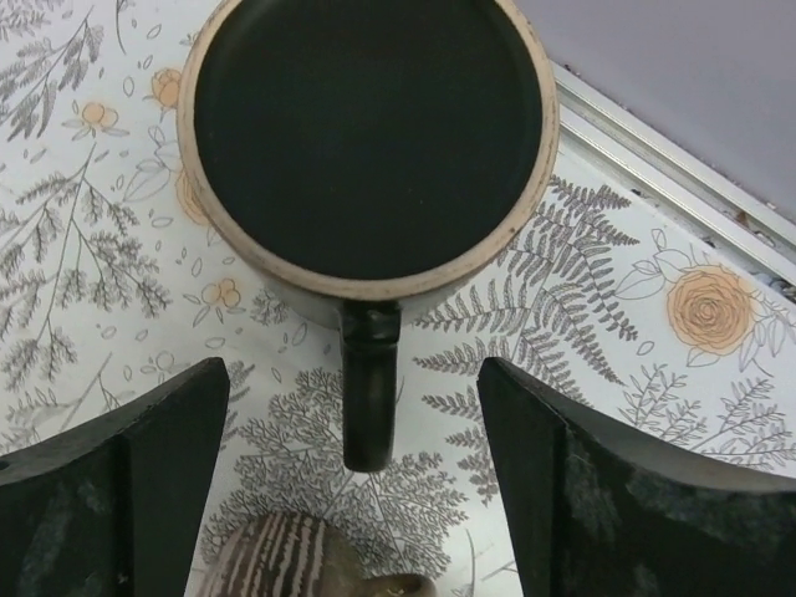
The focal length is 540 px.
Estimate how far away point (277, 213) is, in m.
0.140
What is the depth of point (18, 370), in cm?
24.3
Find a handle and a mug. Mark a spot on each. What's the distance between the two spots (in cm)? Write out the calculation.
Handle: pixel (371, 320), depth: about 14.4 cm
Mug: pixel (371, 106), depth: about 14.4 cm
Gap in the image plane: about 5.7 cm
Depth gap = 14.4 - 14.4 = 0.0 cm
Distance = sqrt(gap in the image plane^2 + depth gap^2) = sqrt(5.7^2 + 0.0^2) = 5.7 cm
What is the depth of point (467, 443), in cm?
24.1
